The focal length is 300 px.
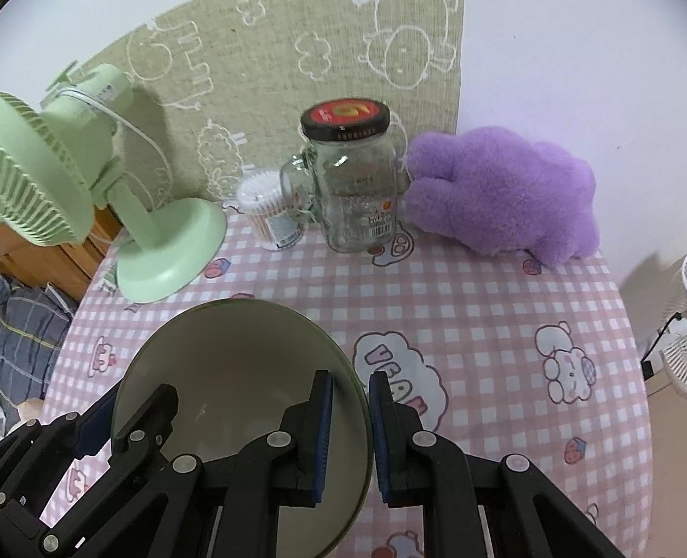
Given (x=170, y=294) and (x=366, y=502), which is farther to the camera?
(x=170, y=294)

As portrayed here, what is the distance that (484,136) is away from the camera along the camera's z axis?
0.845ft

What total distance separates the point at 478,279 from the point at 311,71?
10.68 inches

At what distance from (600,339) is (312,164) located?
1.053 feet

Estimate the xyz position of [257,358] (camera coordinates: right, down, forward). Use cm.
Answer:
(-4.5, 4.1, 15.0)

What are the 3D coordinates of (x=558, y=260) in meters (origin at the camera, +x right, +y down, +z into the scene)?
(0.224, -0.024, 0.260)

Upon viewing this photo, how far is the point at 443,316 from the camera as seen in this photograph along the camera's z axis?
0.843 ft

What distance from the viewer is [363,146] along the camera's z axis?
0.222m

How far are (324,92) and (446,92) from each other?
4.98 inches

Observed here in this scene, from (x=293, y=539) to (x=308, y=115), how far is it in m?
0.278

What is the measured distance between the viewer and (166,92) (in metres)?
0.272

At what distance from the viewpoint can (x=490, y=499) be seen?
0.059 meters

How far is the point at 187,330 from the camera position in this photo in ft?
0.461

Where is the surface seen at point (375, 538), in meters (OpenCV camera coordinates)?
(0.022, 0.180, 0.154)

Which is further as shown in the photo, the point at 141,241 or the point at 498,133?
the point at 141,241

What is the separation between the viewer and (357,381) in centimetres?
11.1

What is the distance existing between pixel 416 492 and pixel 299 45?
0.345 m

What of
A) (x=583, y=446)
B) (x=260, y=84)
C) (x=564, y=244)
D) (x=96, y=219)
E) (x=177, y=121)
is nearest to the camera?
(x=583, y=446)

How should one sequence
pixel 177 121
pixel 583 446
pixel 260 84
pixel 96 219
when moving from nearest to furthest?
pixel 583 446, pixel 260 84, pixel 177 121, pixel 96 219

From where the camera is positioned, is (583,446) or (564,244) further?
(564,244)

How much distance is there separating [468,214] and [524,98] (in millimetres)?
158

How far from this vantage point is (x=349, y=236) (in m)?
0.293

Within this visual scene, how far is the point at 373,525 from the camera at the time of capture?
16.1 centimetres
